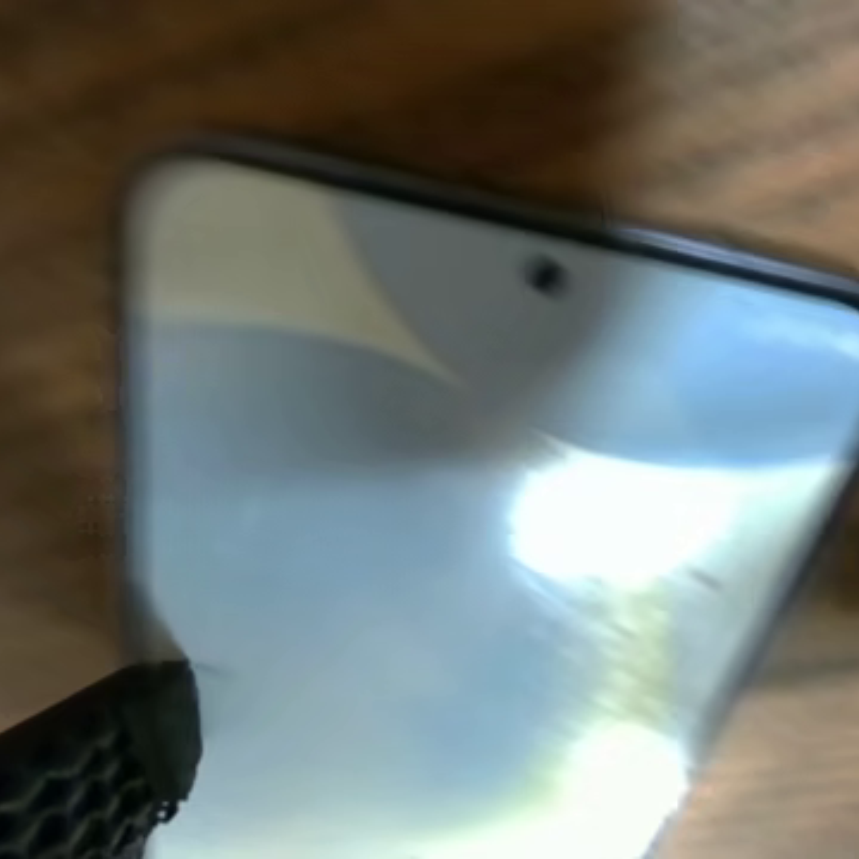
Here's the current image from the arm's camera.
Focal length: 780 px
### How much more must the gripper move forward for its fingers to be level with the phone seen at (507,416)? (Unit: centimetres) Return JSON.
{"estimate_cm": 0.7}

